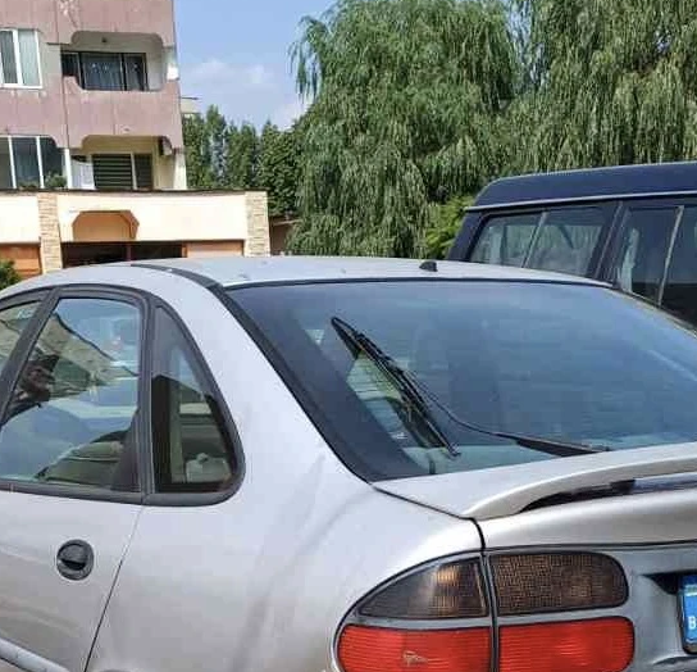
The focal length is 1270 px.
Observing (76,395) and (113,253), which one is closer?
(76,395)

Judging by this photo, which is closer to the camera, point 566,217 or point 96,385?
point 96,385

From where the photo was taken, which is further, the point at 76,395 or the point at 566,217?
the point at 566,217

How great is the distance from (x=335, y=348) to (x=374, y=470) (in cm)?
48

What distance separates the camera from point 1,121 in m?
41.9

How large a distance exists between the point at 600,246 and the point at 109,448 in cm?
356

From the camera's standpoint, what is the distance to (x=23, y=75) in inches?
1655

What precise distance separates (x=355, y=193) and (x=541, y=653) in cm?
2806

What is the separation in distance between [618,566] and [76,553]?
1.37 metres

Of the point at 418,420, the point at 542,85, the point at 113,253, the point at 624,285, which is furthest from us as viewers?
the point at 113,253

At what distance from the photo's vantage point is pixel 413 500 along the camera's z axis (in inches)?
88.1

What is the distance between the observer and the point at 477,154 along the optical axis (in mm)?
29108

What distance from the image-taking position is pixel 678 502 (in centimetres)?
219

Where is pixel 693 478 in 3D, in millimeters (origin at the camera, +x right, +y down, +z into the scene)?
(635, 261, 2276)

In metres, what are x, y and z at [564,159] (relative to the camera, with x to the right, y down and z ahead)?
(3.99, -3.24, 23.49)

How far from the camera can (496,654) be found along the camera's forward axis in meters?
2.09

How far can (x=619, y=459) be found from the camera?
2.25 m

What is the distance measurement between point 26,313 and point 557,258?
3.32m

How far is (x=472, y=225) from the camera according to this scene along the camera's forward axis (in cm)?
706

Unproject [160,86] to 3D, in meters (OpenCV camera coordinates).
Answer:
(-6.24, -8.31, 44.14)

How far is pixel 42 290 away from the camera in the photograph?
147 inches

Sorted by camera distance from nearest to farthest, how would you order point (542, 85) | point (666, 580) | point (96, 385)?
point (666, 580) → point (96, 385) → point (542, 85)

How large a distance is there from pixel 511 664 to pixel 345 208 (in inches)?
1116
